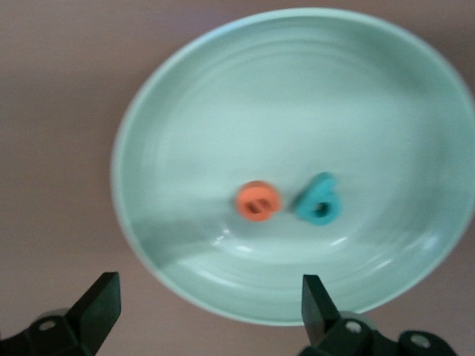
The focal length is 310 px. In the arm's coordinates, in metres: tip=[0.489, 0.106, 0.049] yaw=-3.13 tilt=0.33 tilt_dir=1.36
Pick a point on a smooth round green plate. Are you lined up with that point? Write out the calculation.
Smooth round green plate: at (283, 98)
Where the gripper would land: (222, 228)
Gap right in the image ≈ 0.036 m
Gap up in the image ≈ 0.087 m
Image right, in the arm's axes = (cos(yaw), sin(yaw)) = (cos(-3.13), sin(-3.13)) = (-1.000, -0.012)
Image up, in the arm's axes = (-sin(yaw), cos(yaw)) = (0.012, -1.000)
Move = gap right × image right + gap up × image up = 0.036 × (-1.000, -0.012) + 0.087 × (0.012, -1.000) = (-0.035, -0.087) m
Target = tip + move = (0.489, 0.106) + (-0.035, -0.087) = (0.454, 0.019) m
Distance to move = √((-0.035)² + (-0.087)²) = 0.094 m
Lined up (within 0.02 m)? 0.094 ≥ 0.02, so no
